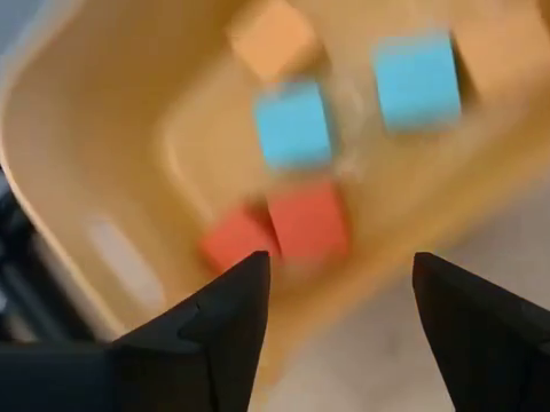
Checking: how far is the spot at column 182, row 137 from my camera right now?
Approx. 205 millimetres.
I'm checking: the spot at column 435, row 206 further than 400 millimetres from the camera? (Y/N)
N.
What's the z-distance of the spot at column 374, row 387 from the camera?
Approx. 191 millimetres.
